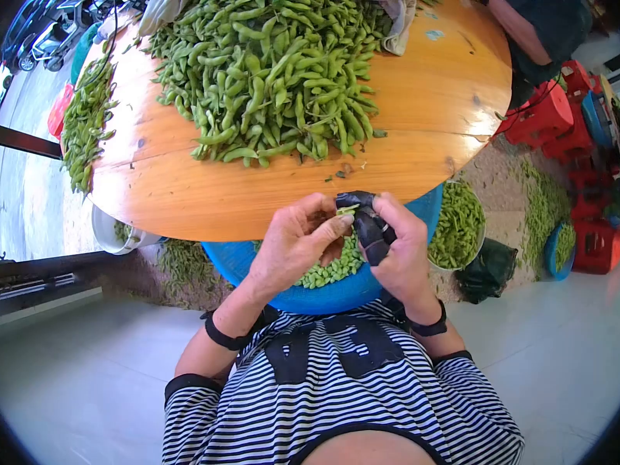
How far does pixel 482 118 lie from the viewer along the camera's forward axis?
0.935 feet

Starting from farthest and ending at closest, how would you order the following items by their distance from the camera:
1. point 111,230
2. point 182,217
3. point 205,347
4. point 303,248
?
point 111,230 → point 182,217 → point 205,347 → point 303,248

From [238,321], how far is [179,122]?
0.30 meters

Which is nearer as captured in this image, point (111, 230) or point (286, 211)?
point (286, 211)

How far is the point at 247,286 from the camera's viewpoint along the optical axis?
0.24 metres

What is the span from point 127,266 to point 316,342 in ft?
4.33

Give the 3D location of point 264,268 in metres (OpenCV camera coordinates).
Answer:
(-0.046, 0.036, 0.233)

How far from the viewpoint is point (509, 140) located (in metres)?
1.04

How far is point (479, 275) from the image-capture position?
1.03m

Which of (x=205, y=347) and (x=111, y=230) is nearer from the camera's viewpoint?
(x=205, y=347)

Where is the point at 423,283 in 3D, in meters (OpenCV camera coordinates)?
(0.123, 0.057, 0.233)

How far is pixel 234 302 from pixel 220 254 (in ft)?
0.49

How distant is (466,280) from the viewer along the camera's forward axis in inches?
41.69

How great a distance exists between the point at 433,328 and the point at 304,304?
215mm

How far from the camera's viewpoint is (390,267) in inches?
8.62

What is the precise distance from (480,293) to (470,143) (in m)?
1.15

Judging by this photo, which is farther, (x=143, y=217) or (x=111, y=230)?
(x=111, y=230)

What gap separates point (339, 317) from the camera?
361 millimetres

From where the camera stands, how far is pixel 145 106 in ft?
0.96

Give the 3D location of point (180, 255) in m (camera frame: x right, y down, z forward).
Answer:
(-0.646, 0.121, 1.057)

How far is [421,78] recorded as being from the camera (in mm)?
289

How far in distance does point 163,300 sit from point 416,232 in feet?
4.17

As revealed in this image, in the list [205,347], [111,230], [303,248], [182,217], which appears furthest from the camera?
[111,230]
